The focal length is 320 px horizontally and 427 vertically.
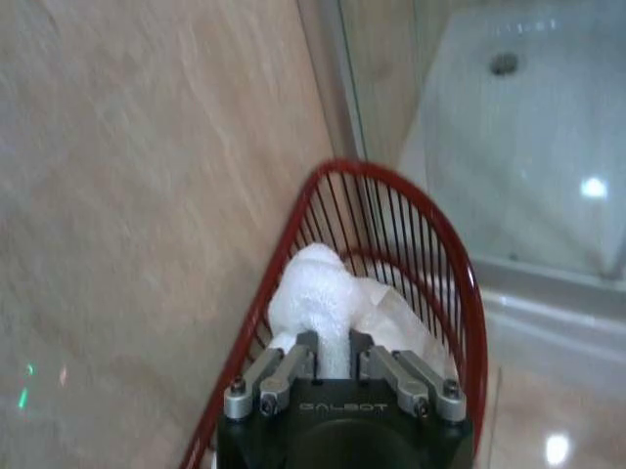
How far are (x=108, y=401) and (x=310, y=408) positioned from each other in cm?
22.0

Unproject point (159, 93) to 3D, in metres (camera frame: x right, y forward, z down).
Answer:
(-0.128, 0.255, -0.088)

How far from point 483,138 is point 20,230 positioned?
1.523 ft

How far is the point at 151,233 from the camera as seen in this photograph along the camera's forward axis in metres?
0.265

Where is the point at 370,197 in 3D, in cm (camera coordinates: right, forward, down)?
(7.3, 44.4, -4.3)

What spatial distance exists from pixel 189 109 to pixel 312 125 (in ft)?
0.648

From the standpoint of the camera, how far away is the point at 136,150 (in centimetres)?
24.6

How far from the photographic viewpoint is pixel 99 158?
225 millimetres

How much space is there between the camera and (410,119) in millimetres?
441

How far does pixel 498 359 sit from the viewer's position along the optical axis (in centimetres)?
60.7

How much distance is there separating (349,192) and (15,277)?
36.5 cm

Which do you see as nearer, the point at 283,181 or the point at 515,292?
the point at 283,181

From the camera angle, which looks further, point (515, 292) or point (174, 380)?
point (515, 292)

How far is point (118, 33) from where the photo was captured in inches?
8.82

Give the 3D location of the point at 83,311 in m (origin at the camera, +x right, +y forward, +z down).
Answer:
(-0.171, 0.230, 0.040)

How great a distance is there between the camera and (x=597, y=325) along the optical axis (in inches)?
18.98

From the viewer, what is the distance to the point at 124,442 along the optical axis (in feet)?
0.890

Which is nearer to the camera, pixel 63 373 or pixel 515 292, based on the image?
pixel 63 373

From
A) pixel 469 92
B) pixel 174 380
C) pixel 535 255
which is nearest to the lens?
pixel 174 380

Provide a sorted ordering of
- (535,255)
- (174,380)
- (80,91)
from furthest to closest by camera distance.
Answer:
1. (535,255)
2. (174,380)
3. (80,91)

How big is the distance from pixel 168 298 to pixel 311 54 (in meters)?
0.288

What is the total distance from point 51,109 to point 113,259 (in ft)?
0.283

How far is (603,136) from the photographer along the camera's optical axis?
1.153ft
